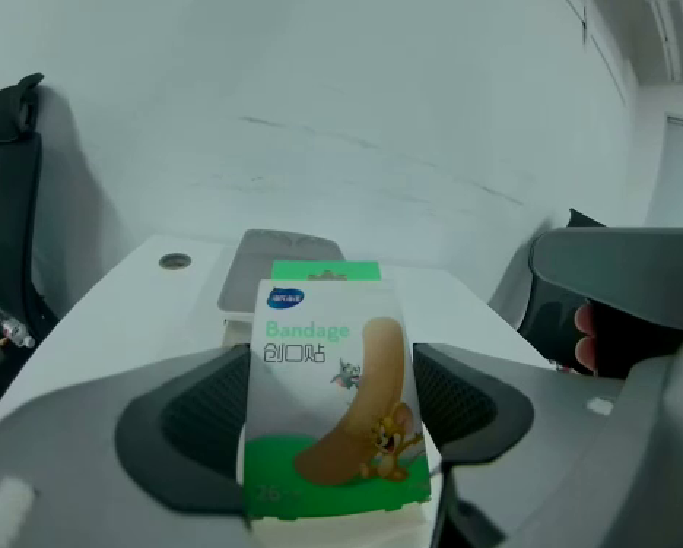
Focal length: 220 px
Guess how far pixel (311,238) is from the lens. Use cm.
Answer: 46 cm
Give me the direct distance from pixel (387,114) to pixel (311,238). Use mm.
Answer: 359 mm
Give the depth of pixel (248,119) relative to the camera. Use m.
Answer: 0.38 m
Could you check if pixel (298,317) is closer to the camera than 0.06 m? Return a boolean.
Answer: false
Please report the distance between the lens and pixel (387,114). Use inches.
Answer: 18 in
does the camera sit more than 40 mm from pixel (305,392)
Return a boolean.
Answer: true
